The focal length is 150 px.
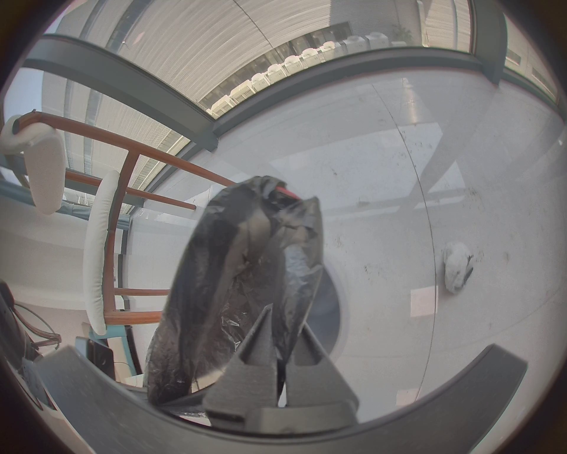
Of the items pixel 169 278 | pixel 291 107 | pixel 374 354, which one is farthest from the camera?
pixel 169 278

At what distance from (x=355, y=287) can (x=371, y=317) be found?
0.287ft

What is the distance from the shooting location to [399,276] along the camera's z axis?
30.0 cm

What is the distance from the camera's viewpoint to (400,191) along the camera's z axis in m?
0.326

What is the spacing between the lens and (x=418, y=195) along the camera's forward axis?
30.2 centimetres

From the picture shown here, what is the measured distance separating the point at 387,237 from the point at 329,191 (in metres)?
0.197

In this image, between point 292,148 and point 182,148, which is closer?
point 292,148

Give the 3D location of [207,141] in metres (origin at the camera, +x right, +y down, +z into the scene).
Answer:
(-0.401, -0.448, 0.681)

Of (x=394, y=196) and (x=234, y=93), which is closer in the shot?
(x=394, y=196)

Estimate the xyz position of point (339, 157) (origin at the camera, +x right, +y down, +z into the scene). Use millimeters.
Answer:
(164, -210, 416)

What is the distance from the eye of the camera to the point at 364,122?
15.31 inches

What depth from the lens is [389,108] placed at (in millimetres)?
352

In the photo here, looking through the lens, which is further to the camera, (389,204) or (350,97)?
(350,97)

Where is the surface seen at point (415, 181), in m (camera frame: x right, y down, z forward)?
(0.338, -0.117, 0.307)

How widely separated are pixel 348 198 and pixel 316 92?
485 millimetres

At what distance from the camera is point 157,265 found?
89.8 cm

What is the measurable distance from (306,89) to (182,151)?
0.907 m

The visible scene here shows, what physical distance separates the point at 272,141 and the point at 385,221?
48.7cm

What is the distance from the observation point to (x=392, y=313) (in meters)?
0.289

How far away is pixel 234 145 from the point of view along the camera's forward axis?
0.662m

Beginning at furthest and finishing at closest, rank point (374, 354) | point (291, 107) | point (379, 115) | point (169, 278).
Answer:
point (169, 278)
point (291, 107)
point (379, 115)
point (374, 354)

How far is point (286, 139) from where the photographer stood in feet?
1.707

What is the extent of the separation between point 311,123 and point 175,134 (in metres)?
0.850
